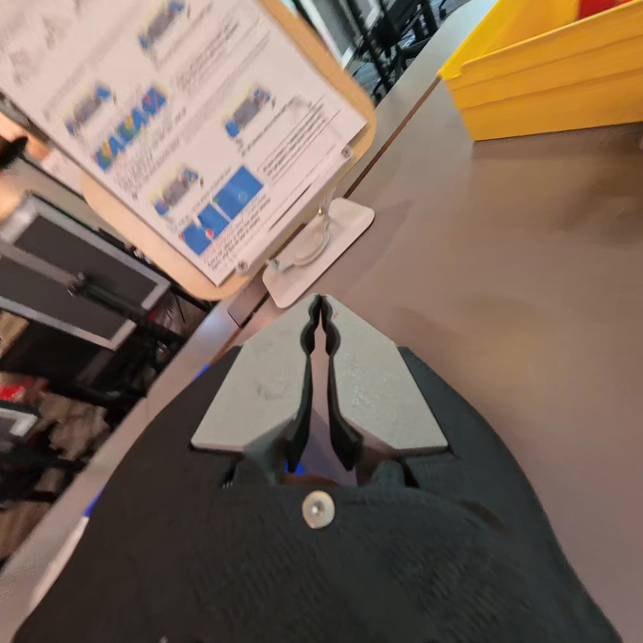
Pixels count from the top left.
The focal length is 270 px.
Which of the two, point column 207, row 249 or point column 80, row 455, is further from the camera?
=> Point column 80, row 455.
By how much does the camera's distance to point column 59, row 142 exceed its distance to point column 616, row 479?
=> 167 mm.
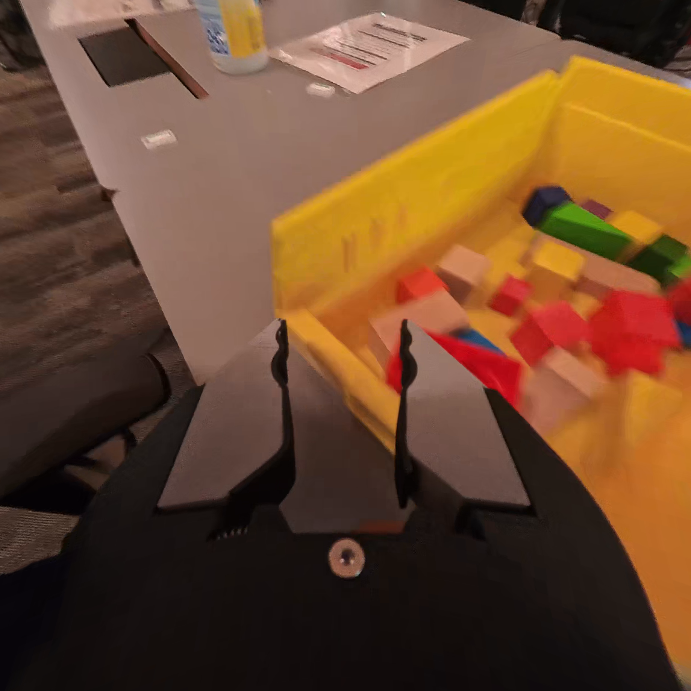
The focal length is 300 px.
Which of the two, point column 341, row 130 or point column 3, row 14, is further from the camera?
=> Point column 3, row 14.
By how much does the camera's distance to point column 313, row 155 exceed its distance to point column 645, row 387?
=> 177 mm.
